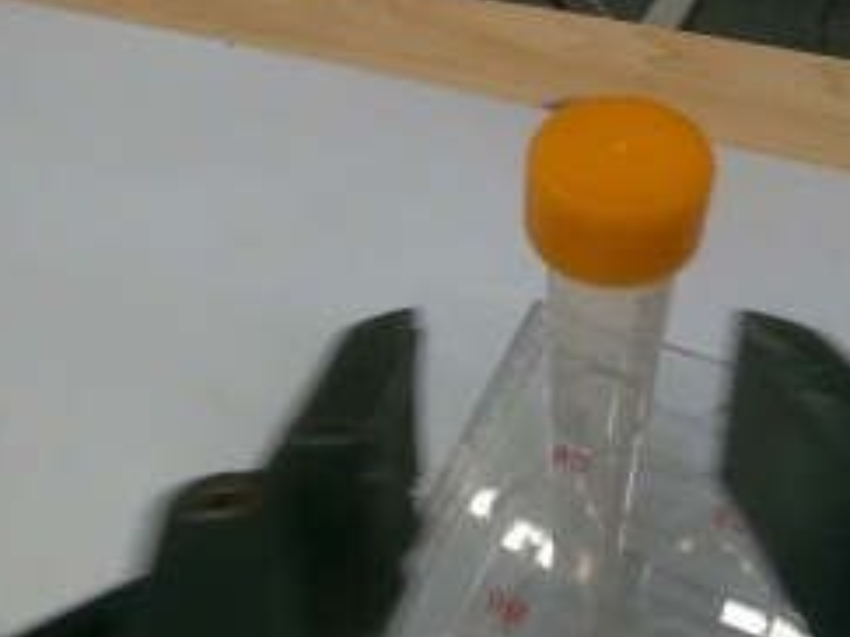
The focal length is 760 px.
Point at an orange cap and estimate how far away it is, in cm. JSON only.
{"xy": [620, 166], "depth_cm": 8.0}
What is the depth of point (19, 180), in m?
0.276
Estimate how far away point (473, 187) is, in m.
0.258
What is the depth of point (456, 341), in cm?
21.9
